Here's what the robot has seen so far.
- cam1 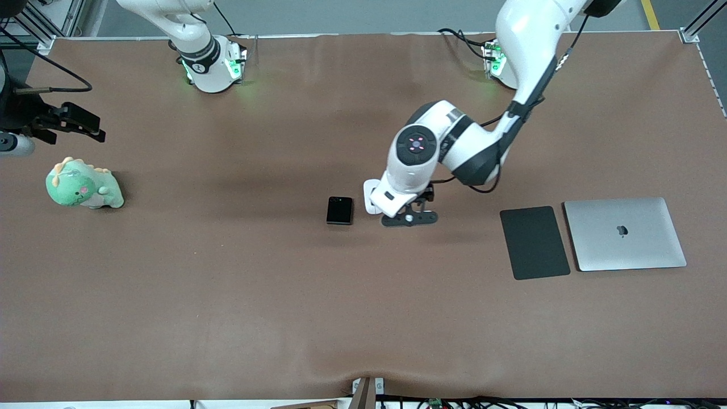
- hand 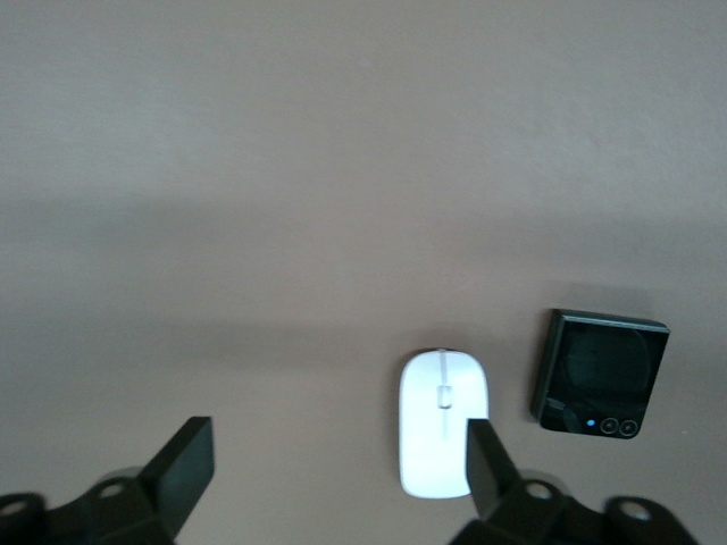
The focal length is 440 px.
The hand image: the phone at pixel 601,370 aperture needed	7.5 cm
